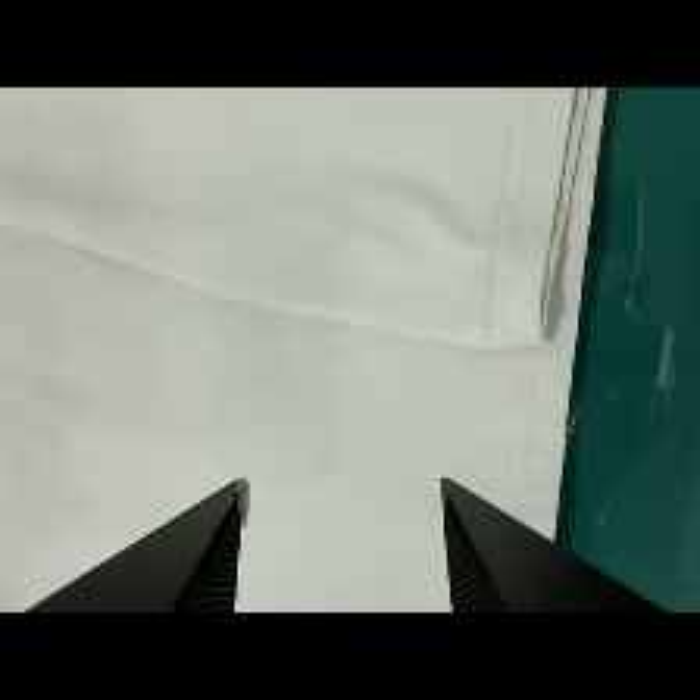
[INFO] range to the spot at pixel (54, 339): 33.2 centimeters
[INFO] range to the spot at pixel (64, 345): 33.1 centimeters
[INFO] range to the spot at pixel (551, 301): 25.7 centimeters
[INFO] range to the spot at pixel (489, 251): 26.2 centimeters
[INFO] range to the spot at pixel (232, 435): 31.5 centimeters
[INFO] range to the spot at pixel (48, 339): 33.3 centimeters
